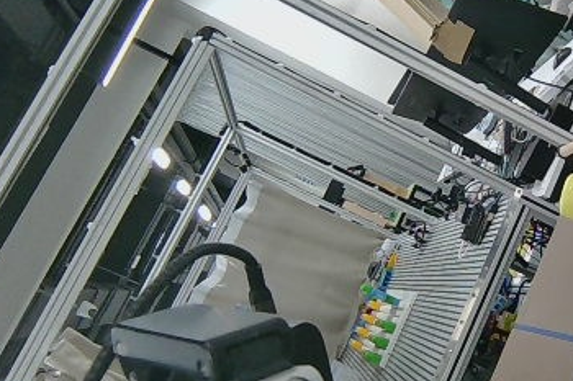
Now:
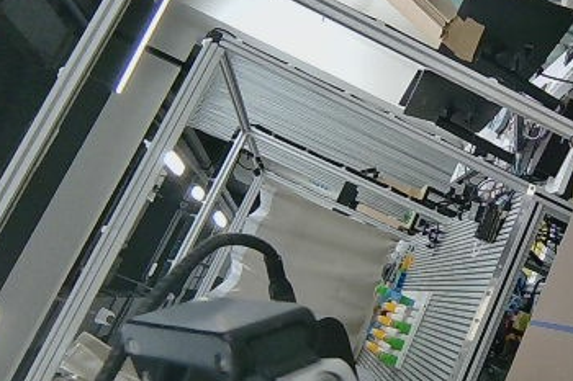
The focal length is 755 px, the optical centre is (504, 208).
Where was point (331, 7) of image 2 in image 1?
[321, 9]
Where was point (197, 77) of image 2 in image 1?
[186, 75]
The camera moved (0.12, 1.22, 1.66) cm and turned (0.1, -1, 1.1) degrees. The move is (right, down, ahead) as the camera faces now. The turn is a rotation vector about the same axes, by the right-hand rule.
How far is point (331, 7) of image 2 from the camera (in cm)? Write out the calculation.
Same point in image 1: (321, 9)
Lens distortion: small
Without the rotation = (321, 9) rotated by (-0.1, 1, -1.1) degrees = (331, 15)
Parallax in y = 15 - 7 = 8 px, too small to triangulate
Depth by eye ~ 141.2 cm
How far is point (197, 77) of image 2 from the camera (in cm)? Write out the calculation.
Same point in image 1: (186, 75)
Lens distortion: small
Without the rotation = (186, 75) rotated by (-0.1, 1, -1.1) degrees = (199, 83)
Parallax in y = 83 - 77 = 6 px, too small to triangulate
Depth by eye ~ 194.8 cm
